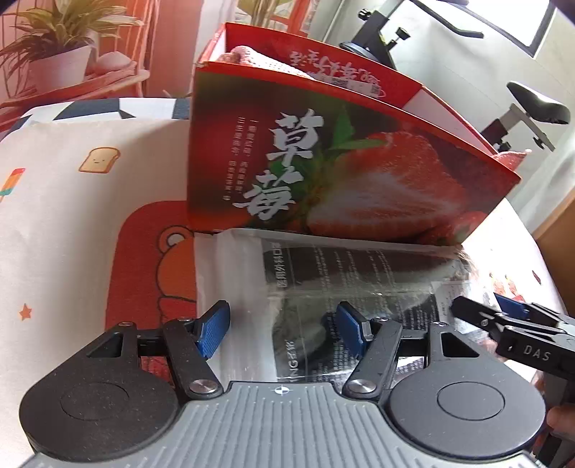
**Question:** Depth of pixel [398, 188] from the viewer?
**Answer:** Somewhere near 18.8 centimeters.

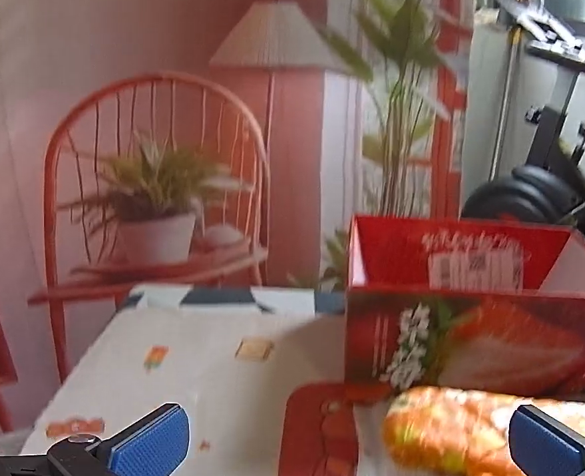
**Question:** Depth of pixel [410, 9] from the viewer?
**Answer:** Somewhere near 95.3 centimeters.

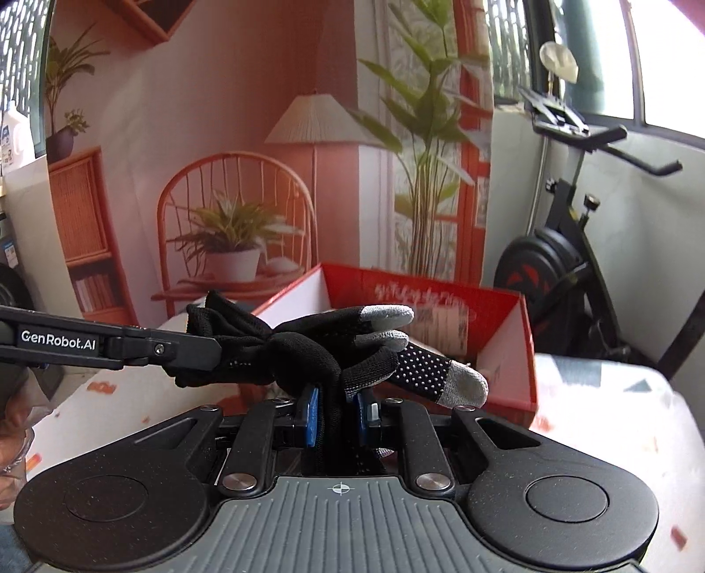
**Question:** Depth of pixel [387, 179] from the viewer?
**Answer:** Somewhere near 78.3 centimeters.

